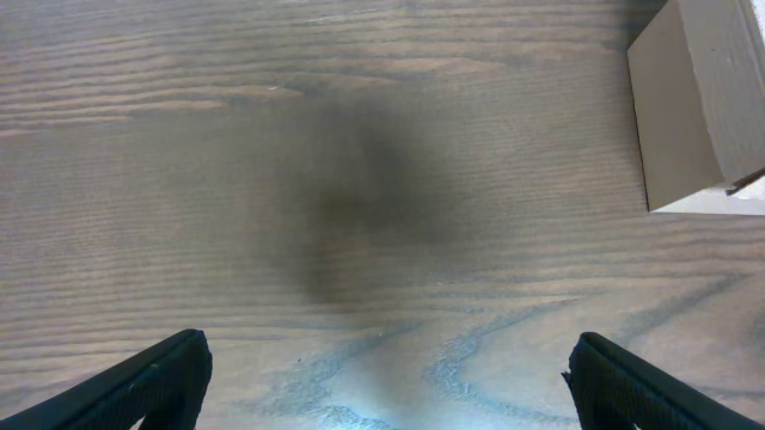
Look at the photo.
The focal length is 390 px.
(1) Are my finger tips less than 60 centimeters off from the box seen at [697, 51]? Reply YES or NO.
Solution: YES
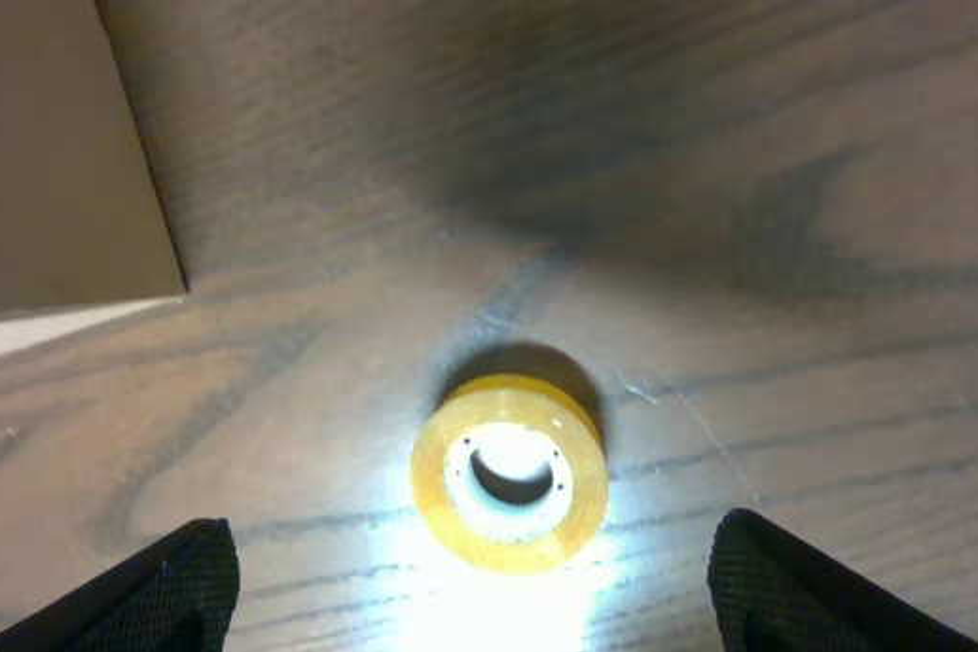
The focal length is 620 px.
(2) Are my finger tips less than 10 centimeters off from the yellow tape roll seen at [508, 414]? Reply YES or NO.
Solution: YES
